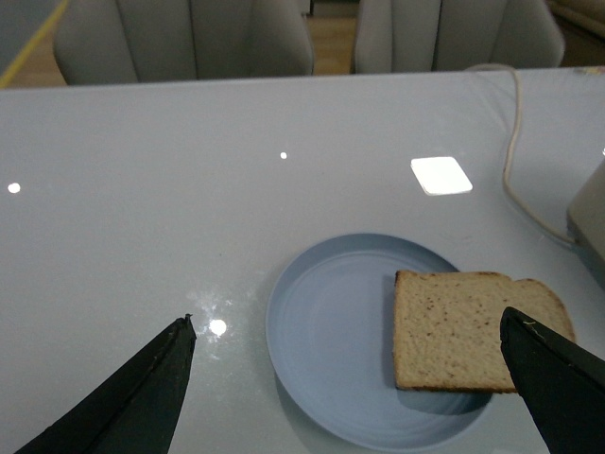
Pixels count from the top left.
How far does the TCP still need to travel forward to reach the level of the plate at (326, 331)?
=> ~6.7 inches.
